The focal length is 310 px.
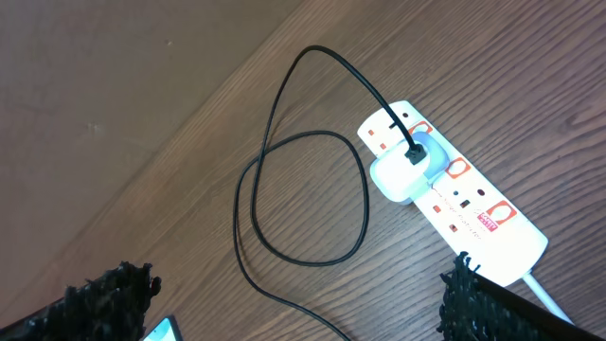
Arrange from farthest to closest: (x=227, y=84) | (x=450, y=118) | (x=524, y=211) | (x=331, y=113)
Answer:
(x=227, y=84)
(x=331, y=113)
(x=450, y=118)
(x=524, y=211)

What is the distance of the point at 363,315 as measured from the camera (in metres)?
0.33

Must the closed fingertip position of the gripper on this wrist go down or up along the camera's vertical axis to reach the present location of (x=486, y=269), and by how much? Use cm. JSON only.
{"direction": "down", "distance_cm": 5.2}

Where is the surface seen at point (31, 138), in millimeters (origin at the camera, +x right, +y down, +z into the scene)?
(-411, -46, 465)

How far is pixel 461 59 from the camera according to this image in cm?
33.8

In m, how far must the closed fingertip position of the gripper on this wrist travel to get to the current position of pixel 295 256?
0.30

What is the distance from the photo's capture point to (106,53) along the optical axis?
0.42 m

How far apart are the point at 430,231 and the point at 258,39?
391 mm

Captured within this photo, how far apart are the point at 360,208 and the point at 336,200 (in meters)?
0.03

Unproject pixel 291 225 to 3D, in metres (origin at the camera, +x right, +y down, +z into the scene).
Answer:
(-0.012, 0.074, 0.401)

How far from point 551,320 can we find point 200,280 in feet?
1.53

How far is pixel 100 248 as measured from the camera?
0.61 metres

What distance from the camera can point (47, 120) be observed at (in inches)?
17.91

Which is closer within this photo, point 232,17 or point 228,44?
point 232,17

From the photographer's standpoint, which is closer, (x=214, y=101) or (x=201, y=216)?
(x=201, y=216)

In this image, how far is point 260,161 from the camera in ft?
1.47

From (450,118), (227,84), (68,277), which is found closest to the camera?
(450,118)

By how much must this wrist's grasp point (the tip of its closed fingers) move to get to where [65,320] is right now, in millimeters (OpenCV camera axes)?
(-47, -5, -34)

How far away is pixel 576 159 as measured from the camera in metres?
0.27

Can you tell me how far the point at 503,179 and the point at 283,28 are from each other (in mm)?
379

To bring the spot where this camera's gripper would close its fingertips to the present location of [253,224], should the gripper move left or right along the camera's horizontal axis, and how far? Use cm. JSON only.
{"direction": "left", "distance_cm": 6.5}

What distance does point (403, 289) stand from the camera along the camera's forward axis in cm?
31.5

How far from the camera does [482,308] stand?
7.8 centimetres

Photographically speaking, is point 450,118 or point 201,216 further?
point 201,216

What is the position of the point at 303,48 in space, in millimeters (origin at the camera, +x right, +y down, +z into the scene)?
(5, -180, 461)

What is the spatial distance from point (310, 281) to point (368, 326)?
3.22 inches

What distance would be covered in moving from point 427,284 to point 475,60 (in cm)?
24.2
